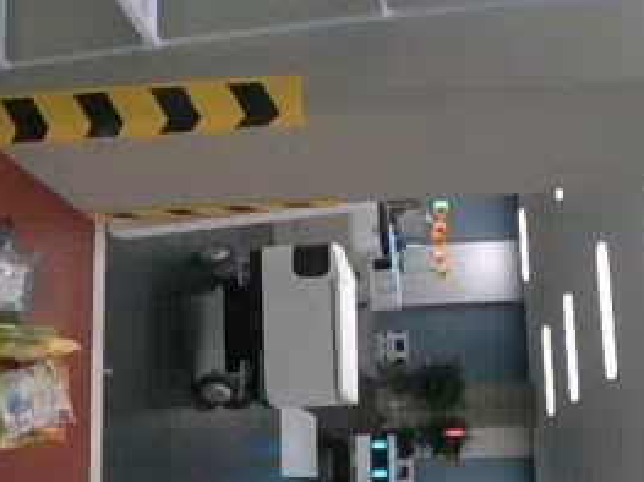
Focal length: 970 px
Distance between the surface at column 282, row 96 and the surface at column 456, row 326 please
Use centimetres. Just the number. 750.8
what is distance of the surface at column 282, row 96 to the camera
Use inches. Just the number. 89.7
